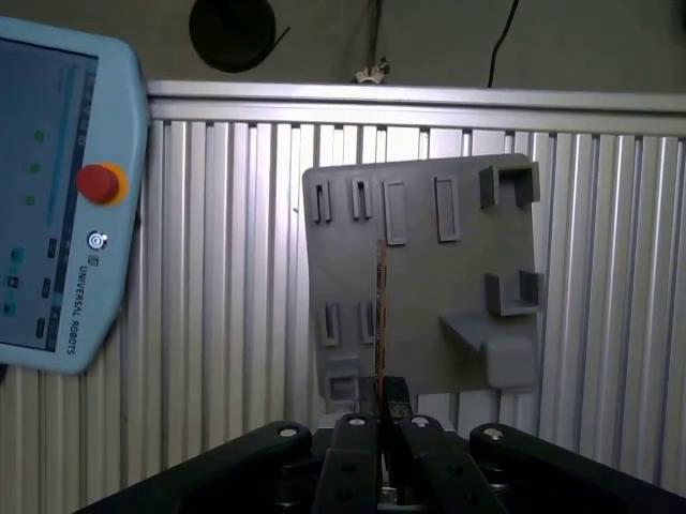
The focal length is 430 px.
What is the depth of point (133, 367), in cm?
40.0
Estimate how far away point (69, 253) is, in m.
0.363
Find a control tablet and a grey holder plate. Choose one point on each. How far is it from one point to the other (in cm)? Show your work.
Control tablet: pixel (43, 214), depth ≈ 36.5 cm
Grey holder plate: pixel (428, 289), depth ≈ 38.8 cm
Difference in the image plane ≈ 34.6 cm
Depth difference = 38.8 − 36.5 = 2.3 cm
Straight-line distance = √(difference in the image plane² + depth difference²) = √(34.6² + 2.3²) = 34.7 cm
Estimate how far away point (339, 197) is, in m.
0.383
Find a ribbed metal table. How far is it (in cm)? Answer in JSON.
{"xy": [225, 267], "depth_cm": 39.7}
